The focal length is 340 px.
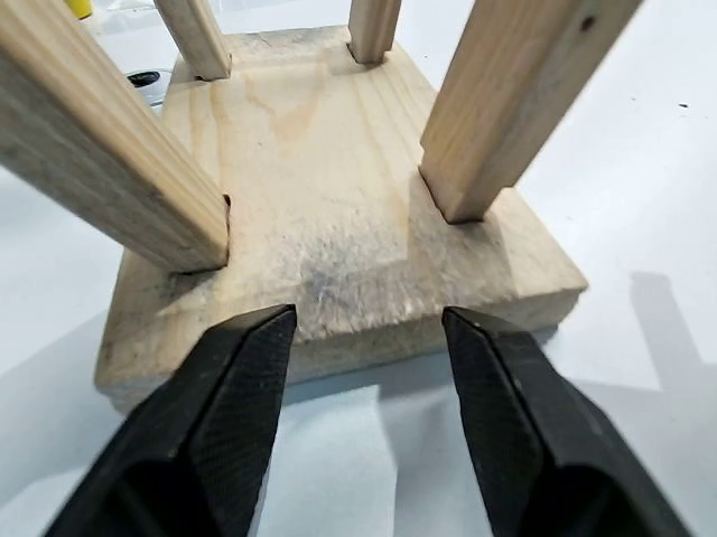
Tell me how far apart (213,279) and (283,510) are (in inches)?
2.85

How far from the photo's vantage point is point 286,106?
182 millimetres

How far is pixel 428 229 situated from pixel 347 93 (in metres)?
0.116

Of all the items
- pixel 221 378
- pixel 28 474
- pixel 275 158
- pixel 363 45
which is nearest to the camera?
pixel 221 378

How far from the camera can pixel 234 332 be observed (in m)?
0.072

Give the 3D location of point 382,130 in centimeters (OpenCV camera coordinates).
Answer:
(0.9, -8.1, 17.1)

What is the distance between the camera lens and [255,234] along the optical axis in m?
0.123

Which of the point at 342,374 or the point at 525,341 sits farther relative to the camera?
the point at 342,374

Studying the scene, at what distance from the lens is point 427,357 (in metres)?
0.123

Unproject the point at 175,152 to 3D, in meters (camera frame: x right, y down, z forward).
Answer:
(-0.058, -0.042, 0.103)

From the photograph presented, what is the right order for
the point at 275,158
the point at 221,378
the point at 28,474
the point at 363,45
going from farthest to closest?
the point at 363,45
the point at 275,158
the point at 28,474
the point at 221,378

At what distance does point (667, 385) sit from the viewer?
0.114 m

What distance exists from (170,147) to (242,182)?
40mm

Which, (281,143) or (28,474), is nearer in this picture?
(28,474)

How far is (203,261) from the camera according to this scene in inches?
4.32

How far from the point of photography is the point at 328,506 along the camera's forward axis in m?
0.094

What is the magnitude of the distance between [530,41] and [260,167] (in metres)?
0.108

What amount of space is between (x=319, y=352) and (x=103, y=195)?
2.75 inches

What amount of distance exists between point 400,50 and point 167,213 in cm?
20.6

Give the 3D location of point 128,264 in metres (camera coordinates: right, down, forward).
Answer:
(-0.080, -0.009, 0.115)

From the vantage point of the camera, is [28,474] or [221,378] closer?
[221,378]

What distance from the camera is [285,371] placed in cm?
8.8

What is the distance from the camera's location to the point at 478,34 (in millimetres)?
94
